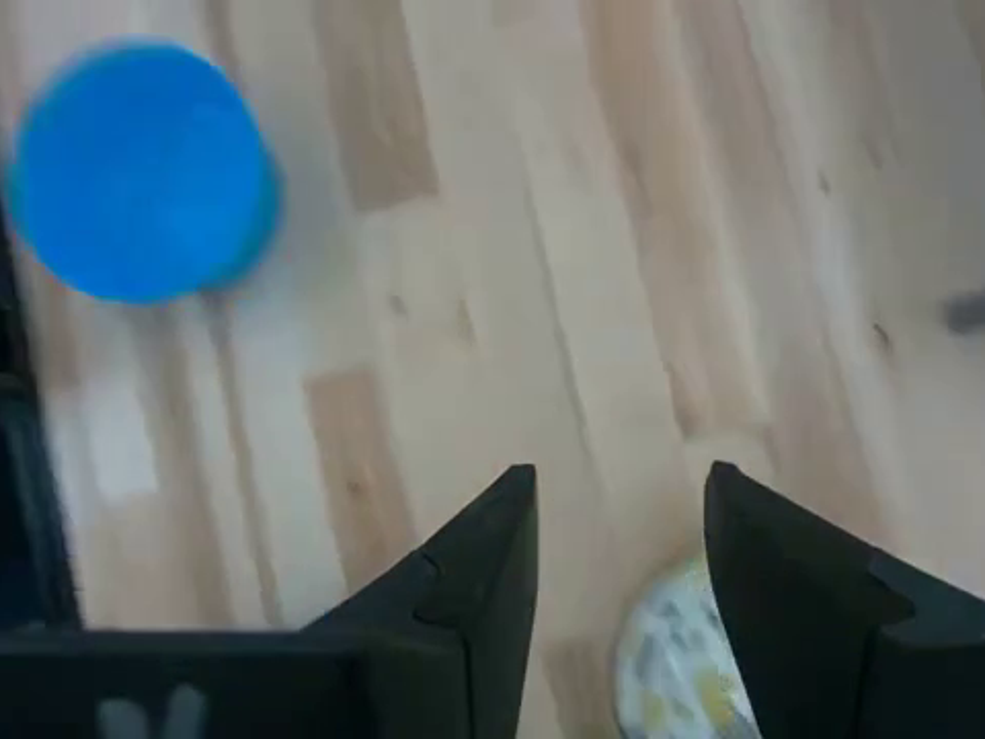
- Where does the blue mini bowl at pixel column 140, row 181 sit laterally compared with the fingertips? Reply in plain English.
- Roughly 22.8 centimetres left.
- What forward advance puts the fingertips level with the blue mini bowl? Reply in plain English.
- The blue mini bowl: 26.1 centimetres.
- Where is the blue mini bowl vertically relative to where my hand is pointing, in the wrist camera image? Reply in plain English.
- Move 2.8 centimetres up.
